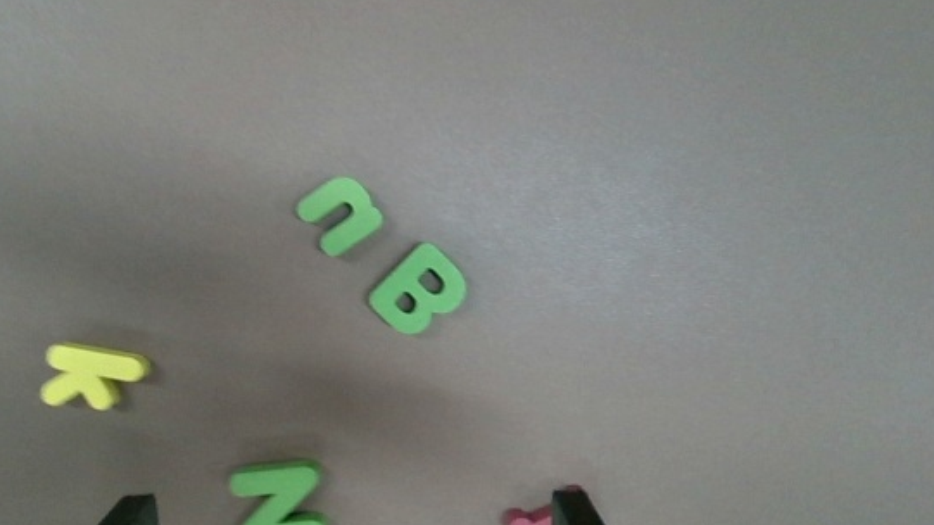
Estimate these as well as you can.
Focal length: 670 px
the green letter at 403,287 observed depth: 236 millimetres
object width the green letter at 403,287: 30 millimetres
